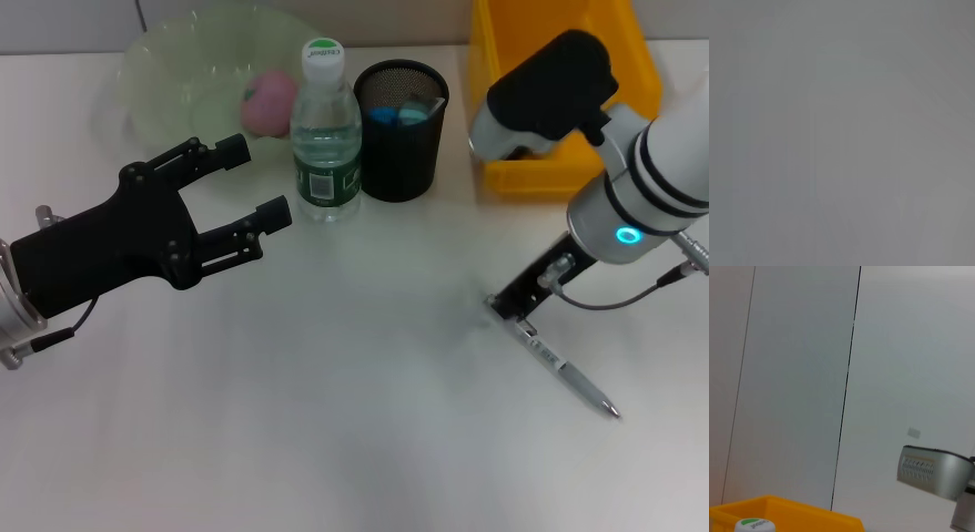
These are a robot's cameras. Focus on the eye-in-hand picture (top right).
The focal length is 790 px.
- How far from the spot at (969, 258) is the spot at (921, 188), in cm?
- Around 2.4 centimetres.
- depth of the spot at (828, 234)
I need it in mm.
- That's 222 millimetres.
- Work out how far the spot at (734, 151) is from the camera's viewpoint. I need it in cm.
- About 23.0 centimetres from the camera.
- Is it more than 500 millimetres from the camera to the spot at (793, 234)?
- No.
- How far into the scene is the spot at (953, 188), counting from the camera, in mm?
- It's about 226 millimetres away.
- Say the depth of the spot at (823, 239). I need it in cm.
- The spot at (823, 239) sits about 22.2 centimetres away.
